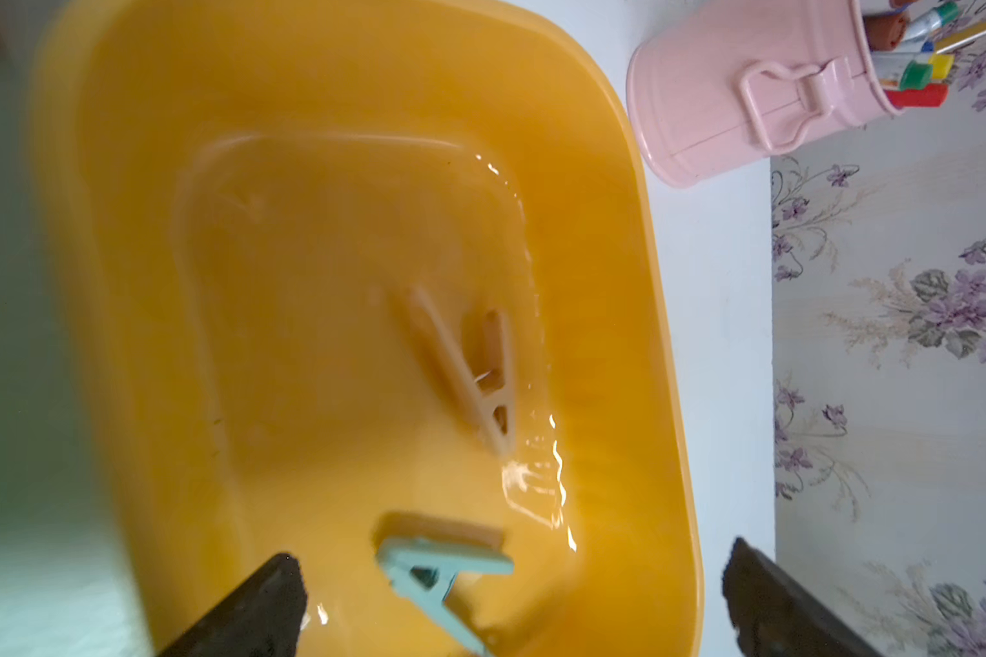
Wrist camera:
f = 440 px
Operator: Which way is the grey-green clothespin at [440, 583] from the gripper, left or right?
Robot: Looks like left.
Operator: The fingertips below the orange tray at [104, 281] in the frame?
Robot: Yes.
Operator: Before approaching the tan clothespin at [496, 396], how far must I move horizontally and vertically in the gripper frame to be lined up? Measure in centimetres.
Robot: It's 0.9cm left and 2.3cm down in the gripper's frame.
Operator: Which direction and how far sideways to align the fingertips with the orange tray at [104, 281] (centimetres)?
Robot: 7.6cm left to line up with the orange tray.
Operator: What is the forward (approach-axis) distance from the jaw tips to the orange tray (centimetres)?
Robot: Approx. 1.3cm.
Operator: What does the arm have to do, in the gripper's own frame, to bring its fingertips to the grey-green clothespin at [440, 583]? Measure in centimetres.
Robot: Move 2.9cm left, 7.0cm down and 4.5cm forward.
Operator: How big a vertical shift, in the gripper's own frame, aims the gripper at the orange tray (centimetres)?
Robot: 5.9cm up in the wrist view.
